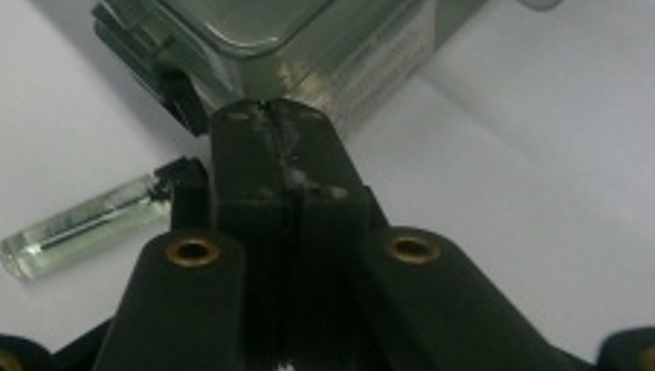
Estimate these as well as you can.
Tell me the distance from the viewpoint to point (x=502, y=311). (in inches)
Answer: 2.7
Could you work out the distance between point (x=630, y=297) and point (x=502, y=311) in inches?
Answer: 2.6
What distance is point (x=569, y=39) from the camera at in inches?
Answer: 5.7
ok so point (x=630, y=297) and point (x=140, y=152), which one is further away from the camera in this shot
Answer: point (x=140, y=152)
